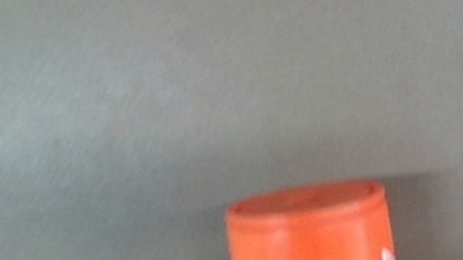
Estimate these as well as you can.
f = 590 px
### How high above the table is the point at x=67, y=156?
Its height is 0 millimeters.

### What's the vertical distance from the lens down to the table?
The camera is at 187 millimeters.

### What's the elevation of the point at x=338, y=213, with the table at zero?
Its height is 35 millimeters.

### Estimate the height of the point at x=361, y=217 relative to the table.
Its height is 32 millimeters.

